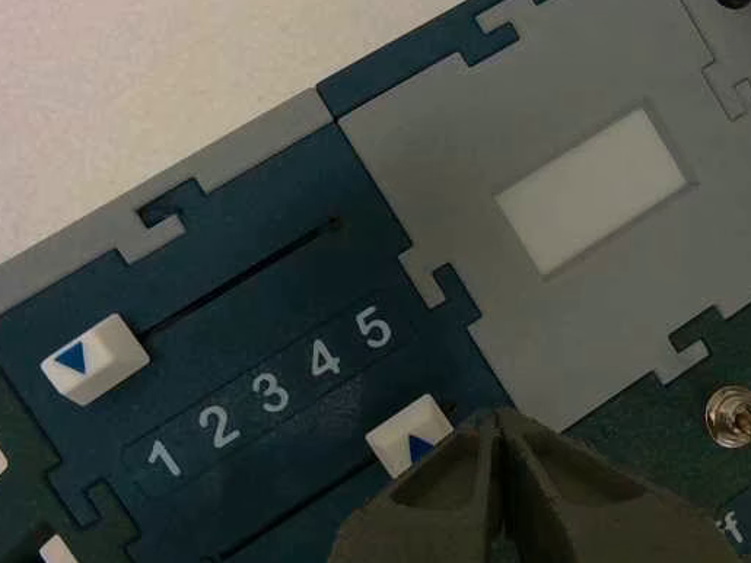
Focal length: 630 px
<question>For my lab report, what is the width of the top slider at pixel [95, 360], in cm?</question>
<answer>Approximately 1.3 cm</answer>
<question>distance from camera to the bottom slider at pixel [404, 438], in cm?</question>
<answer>Approximately 14.7 cm</answer>
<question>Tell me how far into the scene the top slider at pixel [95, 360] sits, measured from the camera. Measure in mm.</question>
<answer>Approximately 135 mm</answer>
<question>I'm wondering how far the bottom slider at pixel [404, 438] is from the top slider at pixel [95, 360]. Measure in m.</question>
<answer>Approximately 0.069 m</answer>
